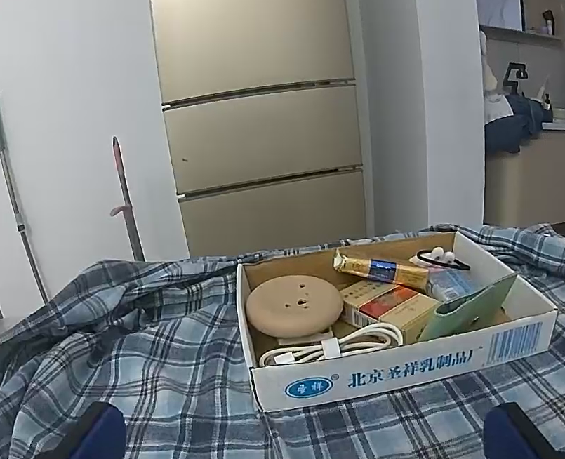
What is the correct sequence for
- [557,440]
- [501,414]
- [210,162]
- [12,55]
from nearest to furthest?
[501,414] → [557,440] → [210,162] → [12,55]

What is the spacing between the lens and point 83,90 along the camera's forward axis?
1482 mm

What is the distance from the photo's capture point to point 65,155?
5.035ft

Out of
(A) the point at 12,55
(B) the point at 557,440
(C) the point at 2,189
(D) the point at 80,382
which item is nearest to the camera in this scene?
(B) the point at 557,440

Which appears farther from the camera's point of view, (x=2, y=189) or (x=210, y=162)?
(x=2, y=189)

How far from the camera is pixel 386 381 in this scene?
28.0 cm

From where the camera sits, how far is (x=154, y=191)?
1654 mm

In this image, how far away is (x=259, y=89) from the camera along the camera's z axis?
112.2 cm

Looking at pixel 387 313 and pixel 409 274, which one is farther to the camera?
pixel 409 274

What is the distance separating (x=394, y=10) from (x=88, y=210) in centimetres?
137.4

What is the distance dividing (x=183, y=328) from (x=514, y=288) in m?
0.310

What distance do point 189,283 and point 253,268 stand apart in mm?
72

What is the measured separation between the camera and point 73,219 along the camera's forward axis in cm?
160.6

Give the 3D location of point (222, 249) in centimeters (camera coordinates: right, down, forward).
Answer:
(-17.0, 5.6, 122.5)

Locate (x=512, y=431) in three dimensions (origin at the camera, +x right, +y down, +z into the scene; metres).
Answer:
(0.057, 0.049, 0.086)

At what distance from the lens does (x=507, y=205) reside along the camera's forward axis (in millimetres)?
1478

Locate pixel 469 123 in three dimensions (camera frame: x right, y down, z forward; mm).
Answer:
(630, -375, 1346)

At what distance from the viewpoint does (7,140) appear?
1459 mm

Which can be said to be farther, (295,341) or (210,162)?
(210,162)

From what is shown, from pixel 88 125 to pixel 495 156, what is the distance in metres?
1.534

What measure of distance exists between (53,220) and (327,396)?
1.636 meters

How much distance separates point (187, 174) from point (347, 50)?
561 mm

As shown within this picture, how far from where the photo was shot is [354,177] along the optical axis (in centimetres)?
123.3
